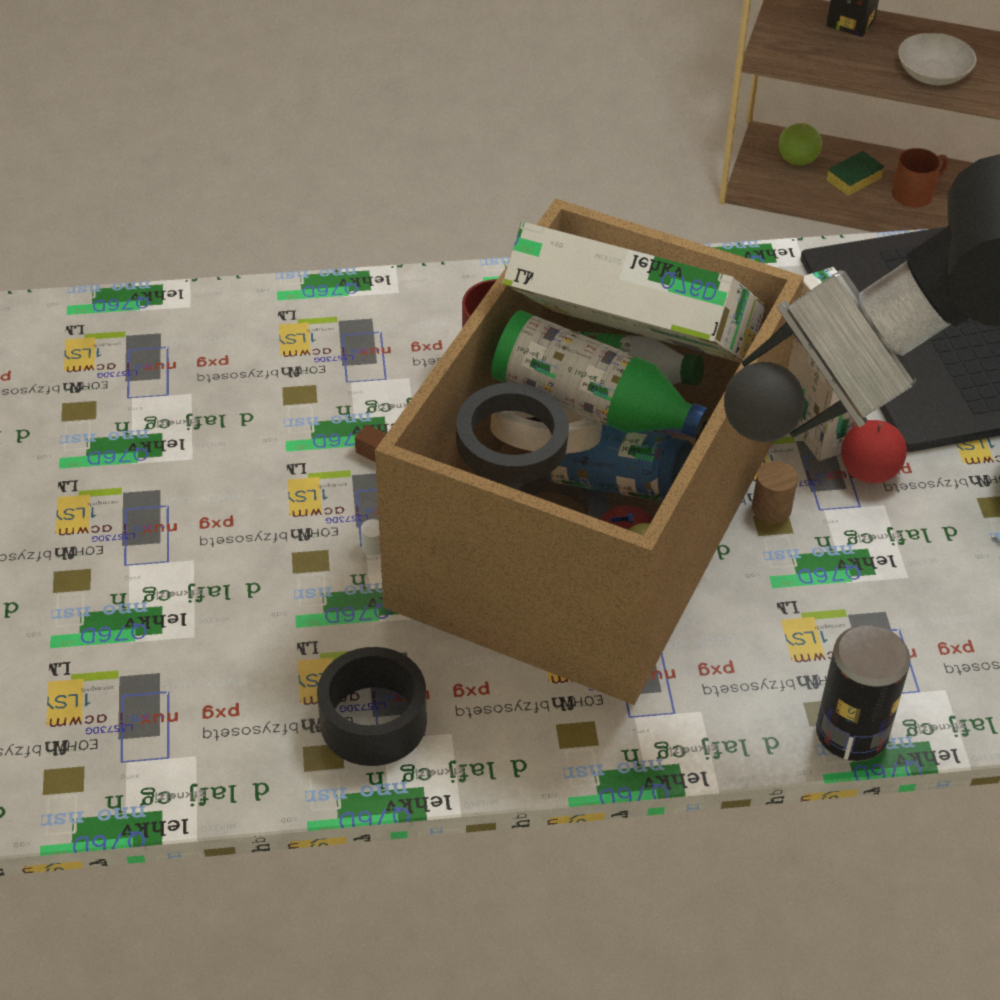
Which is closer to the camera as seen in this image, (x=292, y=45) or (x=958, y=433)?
(x=958, y=433)

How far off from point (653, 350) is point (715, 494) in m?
0.173

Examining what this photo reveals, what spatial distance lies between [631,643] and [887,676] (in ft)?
0.735

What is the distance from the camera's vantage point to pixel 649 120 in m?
3.719

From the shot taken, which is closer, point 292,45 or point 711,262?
point 711,262

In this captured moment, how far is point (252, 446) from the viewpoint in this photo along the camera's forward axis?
6.483ft

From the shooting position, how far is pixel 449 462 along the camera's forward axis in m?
1.836

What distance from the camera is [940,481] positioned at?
1955 mm

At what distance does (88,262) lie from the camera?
11.240 ft

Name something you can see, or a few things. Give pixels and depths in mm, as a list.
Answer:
- ball [764,401]: 1566 mm

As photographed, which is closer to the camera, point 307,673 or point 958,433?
point 307,673

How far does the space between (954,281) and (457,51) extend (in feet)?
8.281

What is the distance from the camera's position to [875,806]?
8.820 ft

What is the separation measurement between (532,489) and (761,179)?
5.995 feet

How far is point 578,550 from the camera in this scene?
1644mm

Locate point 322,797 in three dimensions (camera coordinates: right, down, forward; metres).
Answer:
(-0.156, 0.262, 1.695)

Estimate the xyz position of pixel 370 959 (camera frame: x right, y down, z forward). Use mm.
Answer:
(-170, 602, 2522)

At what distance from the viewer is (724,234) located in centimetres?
349.8
